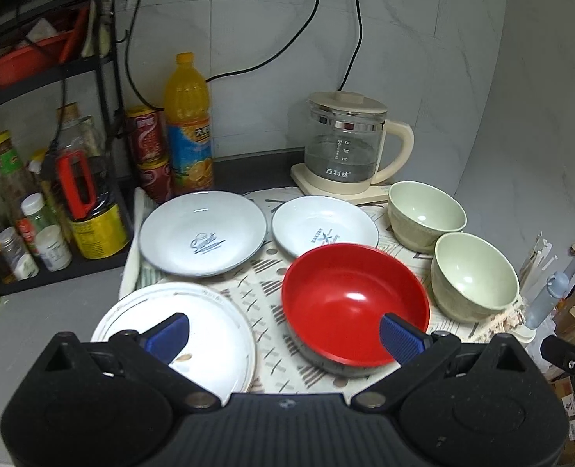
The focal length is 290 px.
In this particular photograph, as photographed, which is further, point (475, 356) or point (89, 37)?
point (89, 37)

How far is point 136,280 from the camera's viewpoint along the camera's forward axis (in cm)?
38.0

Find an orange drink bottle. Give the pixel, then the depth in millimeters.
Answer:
(187, 126), 457 millimeters

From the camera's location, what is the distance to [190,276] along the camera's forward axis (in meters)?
0.394

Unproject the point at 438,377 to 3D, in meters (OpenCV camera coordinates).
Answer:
(0.046, 0.043, 0.072)

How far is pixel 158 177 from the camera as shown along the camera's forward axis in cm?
51.1

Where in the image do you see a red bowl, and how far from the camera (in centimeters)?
[351, 298], 37.6 centimeters

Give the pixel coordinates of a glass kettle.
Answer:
[344, 142]

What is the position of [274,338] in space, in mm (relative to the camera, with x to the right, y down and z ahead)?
(-17, 132, 350)

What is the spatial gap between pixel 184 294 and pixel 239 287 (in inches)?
3.15

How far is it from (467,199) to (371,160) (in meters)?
0.806

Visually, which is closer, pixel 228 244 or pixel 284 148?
pixel 228 244

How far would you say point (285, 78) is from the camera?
22.14 inches

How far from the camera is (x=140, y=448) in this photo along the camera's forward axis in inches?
1.52

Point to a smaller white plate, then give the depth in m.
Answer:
(324, 228), 0.518 m

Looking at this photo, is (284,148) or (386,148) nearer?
(284,148)

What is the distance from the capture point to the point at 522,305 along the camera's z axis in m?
0.410

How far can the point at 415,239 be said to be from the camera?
46.1 centimetres

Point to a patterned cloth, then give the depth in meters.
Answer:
(266,290), 0.407 meters

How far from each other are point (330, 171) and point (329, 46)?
29.8 cm

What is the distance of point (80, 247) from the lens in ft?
1.255

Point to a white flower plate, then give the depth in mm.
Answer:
(211, 333), 336 mm

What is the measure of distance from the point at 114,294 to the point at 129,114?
31.2 centimetres
